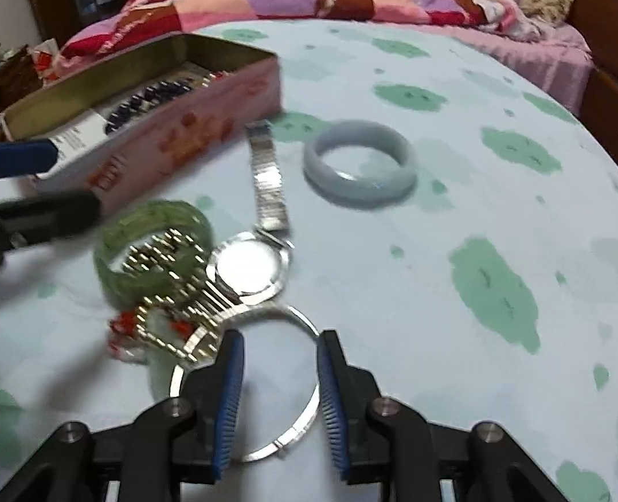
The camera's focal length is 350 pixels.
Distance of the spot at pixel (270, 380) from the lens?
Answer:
13.3 centimeters.
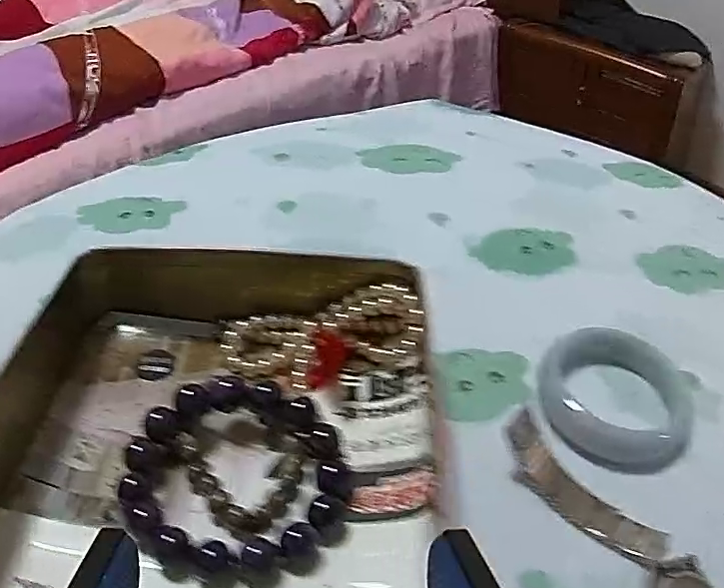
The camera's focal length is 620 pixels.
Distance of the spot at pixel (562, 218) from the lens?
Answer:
37.2 centimeters.
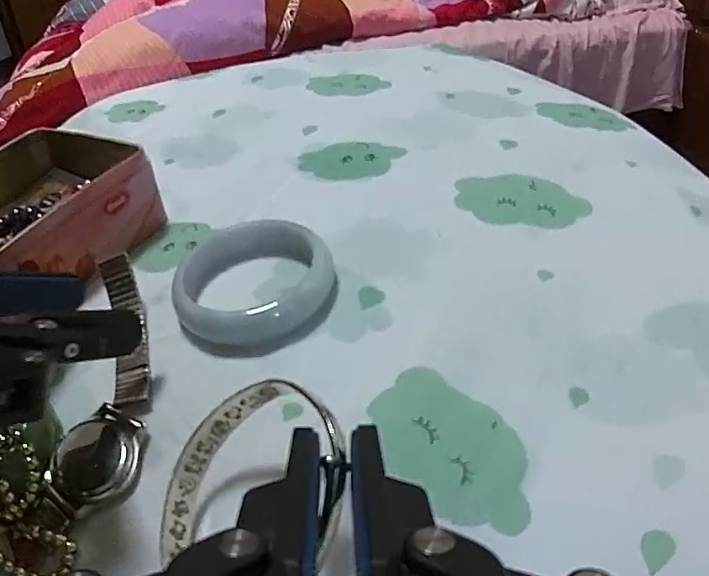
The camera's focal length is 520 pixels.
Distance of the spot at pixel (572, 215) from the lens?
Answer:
23.8 centimeters.
